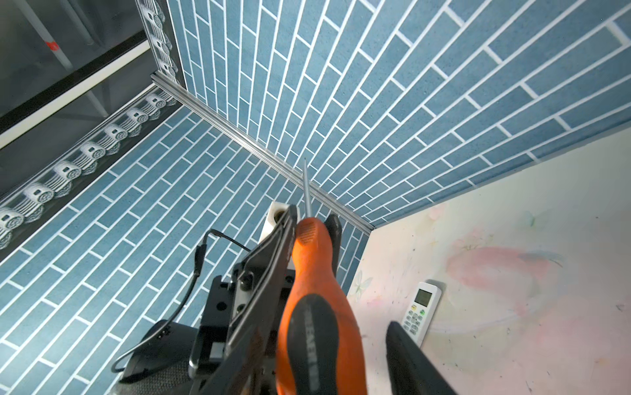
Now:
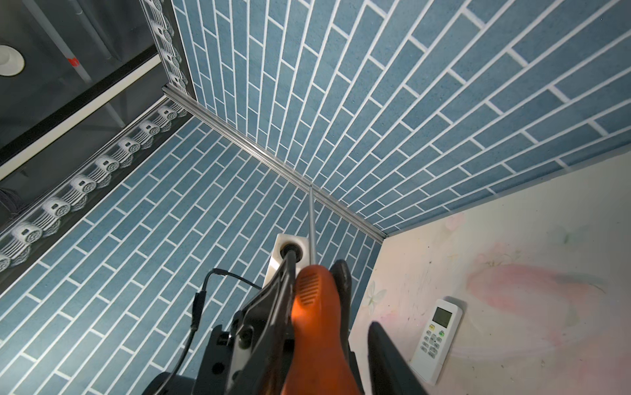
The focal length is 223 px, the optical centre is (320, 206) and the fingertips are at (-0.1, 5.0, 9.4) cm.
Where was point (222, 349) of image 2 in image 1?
[224, 292]
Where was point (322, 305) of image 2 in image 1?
[318, 244]
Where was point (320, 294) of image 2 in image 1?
[317, 236]
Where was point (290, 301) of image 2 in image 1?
[291, 241]
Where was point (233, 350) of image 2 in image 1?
[235, 291]
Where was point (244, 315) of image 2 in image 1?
[243, 265]
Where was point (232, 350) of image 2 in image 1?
[234, 291]
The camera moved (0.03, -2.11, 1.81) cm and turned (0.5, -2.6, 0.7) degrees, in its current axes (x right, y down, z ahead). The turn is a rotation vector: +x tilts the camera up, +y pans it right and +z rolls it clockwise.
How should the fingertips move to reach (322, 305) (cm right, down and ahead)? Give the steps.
In image 1: (318, 244)
Lens distortion: small
Without the rotation = (318, 244) rotated by (-0.5, 2.6, -0.7) degrees = (329, 246)
Disparity in y = 246 − 305 = -59 px
Pixels from centre = 246 − 206 = 40 px
Depth = (focal length × move down − pixels from centre × move ahead) ÷ disparity = (223 × (-2.11) − 40 × 1.81) ÷ (-59) = (-470.53 − 72.4) ÷ (-59) = -542.93 ÷ (-59) = 9.2 cm
Right of the camera ≈ 0.1 cm
Down from the camera ≈ 3.8 cm
Offset = (right, down, depth) − fingertips = (0.1, 3.8, 9.2) − (-0.1, 5.0, 9.4) = (0.2, -1.2, -0.2) cm
Would closing now pinch that exact spot? maybe
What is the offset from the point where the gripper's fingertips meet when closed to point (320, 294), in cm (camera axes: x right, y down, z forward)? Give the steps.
In image 1: (317, 236)
Lens distortion: small
Without the rotation = (317, 236) rotated by (-0.5, 2.6, -0.7) degrees = (328, 238)
Disparity in y = 238 − 294 = -56 px
Pixels from centre = 238 − 206 = 32 px
Depth = (focal length × move down − pixels from centre × move ahead) ÷ disparity = (223 × (-2.11) − 32 × 1.81) ÷ (-56) = (-470.53 − 57.92) ÷ (-56) = -528.45 ÷ (-56) = 9.4 cm
Right of the camera ≈ 0.0 cm
Down from the camera ≈ 3.5 cm
Offset = (right, down, depth) − fingertips = (0.0, 3.5, 9.4) − (-0.1, 5.0, 9.4) = (0.1, -1.5, 0.0) cm
Would closing now pinch that exact spot? maybe
